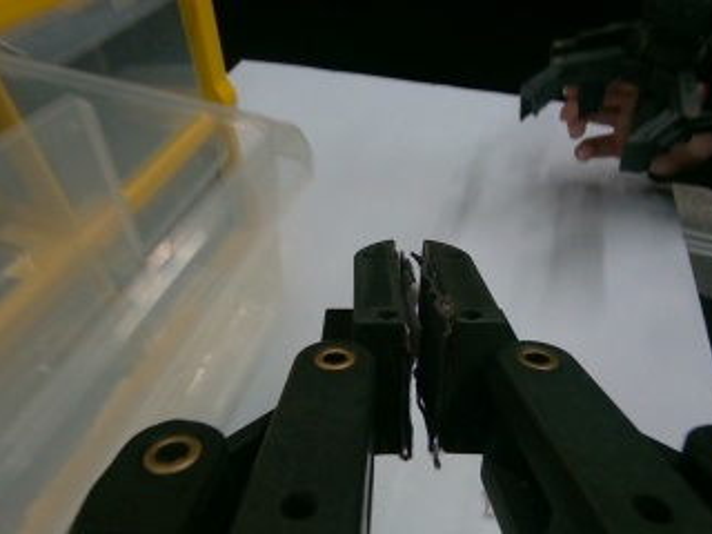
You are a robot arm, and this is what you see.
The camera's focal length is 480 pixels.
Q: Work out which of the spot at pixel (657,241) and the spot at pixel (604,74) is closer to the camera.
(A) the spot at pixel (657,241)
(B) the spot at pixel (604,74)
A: (B) the spot at pixel (604,74)
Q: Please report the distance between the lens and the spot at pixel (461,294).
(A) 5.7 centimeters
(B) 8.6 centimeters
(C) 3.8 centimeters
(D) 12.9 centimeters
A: (B) 8.6 centimeters
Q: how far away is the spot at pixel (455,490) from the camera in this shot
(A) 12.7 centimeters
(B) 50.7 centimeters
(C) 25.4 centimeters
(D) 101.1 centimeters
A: (C) 25.4 centimeters
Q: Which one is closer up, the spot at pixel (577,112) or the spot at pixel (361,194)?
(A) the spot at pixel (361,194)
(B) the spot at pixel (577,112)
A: (B) the spot at pixel (577,112)
